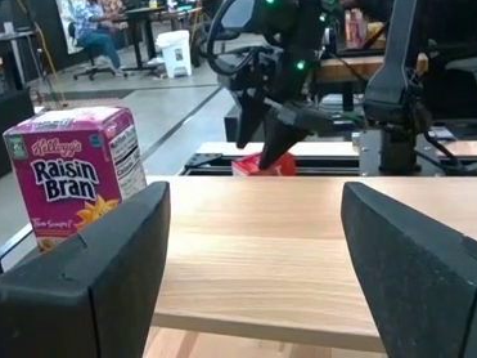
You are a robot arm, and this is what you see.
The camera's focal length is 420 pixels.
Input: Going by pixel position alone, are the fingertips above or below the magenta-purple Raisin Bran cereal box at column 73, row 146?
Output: In the photo, the fingertips are below the magenta-purple Raisin Bran cereal box at column 73, row 146.
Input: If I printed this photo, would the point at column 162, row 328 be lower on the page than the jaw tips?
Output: Yes.
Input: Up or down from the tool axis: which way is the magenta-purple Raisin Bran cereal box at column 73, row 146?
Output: Move the gripper down.
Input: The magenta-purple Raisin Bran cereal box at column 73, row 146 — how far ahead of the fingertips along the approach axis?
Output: Around 5.5 inches to go.
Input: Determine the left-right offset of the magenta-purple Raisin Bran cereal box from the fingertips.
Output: Approximately 4.1 inches left.
